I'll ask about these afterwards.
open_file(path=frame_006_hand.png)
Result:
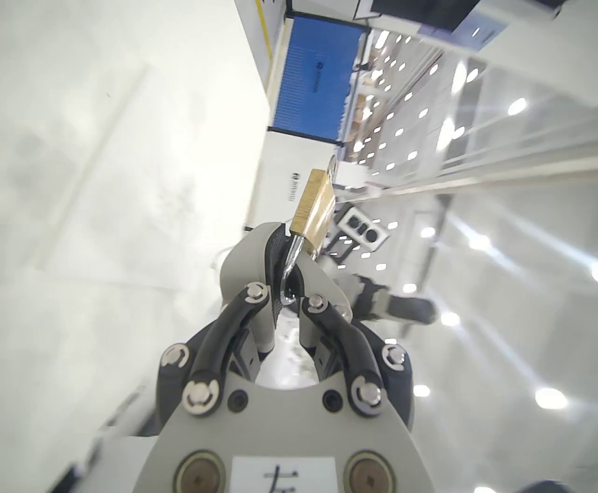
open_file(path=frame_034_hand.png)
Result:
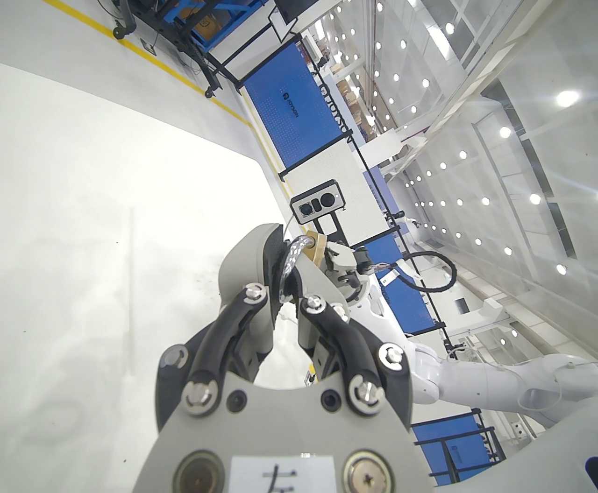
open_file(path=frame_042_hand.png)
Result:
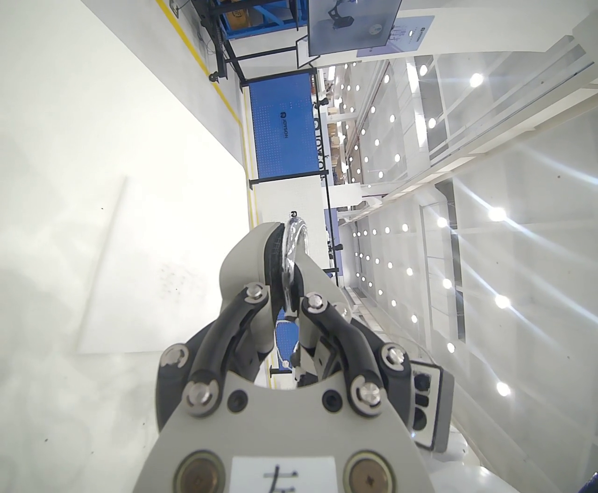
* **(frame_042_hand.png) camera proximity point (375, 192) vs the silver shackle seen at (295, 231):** The silver shackle seen at (295, 231).
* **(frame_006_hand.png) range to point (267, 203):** 3.16 m.
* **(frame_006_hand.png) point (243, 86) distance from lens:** 0.42 m.
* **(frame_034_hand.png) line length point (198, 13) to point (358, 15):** 4.91 m.
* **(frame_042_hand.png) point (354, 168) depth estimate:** 7.34 m.
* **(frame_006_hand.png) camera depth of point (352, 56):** 2.77 m.
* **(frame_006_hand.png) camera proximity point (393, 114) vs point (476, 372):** Point (476, 372).
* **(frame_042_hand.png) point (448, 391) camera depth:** 0.18 m.
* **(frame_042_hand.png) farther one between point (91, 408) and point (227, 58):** Point (227, 58).
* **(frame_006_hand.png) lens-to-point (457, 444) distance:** 3.85 m.
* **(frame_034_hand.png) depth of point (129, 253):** 0.26 m.
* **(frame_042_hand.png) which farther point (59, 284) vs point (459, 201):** Point (459, 201).
